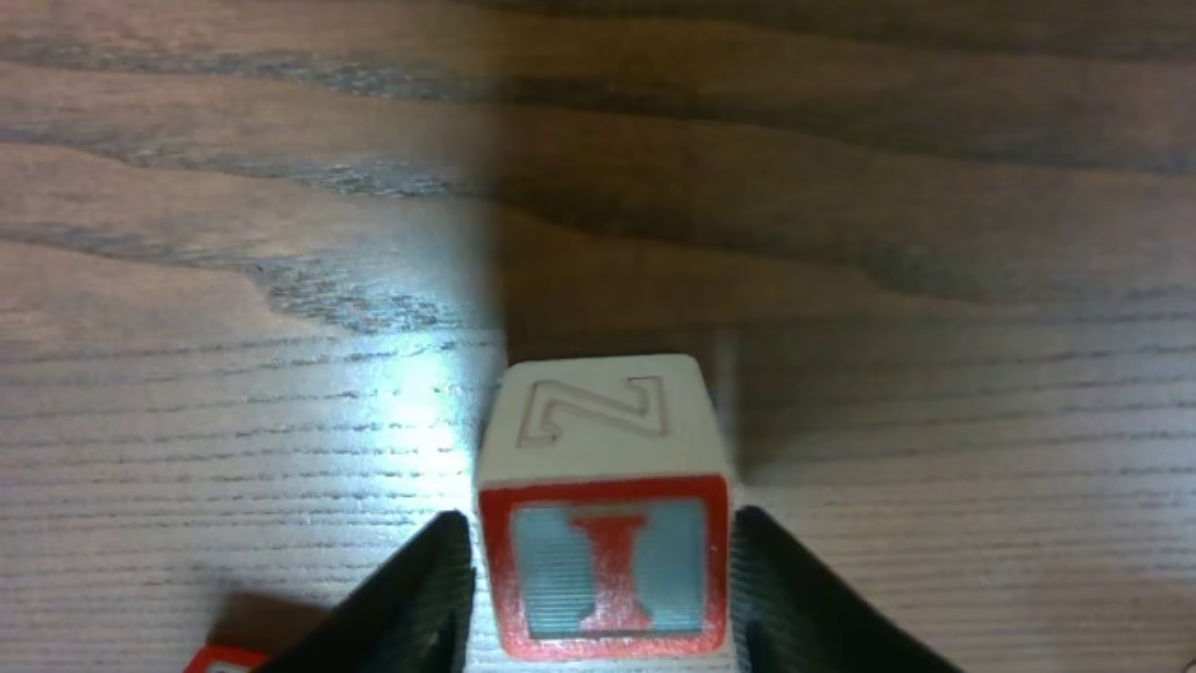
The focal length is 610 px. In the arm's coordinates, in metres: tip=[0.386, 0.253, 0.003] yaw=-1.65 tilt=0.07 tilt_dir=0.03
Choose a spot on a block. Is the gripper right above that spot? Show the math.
Block: pixel (604, 464)
Where the gripper would land: (590, 556)
Error right in the picture ~ 0.001 m
Error up in the picture ~ 0.026 m
Picture right, in the arm's axes = (cos(yaw), sin(yaw)) = (cos(-1.65), sin(-1.65)) = (-0.079, -0.997)
Picture up, in the arm's axes = (-sin(yaw), cos(yaw)) = (0.997, -0.079)
Move = error right * picture right + error up * picture up = 0.001 * (-0.079, -0.997) + 0.026 * (0.997, -0.079) = (0.026, -0.003) m
New position = tip + move = (0.386, 0.253) + (0.026, -0.003) = (0.412, 0.250) m
Distance to move = sqrt(0.026**2 + (-0.003)**2) = 0.026 m
Lined up (within 0.02 m)? 0.026 >= 0.02, so no
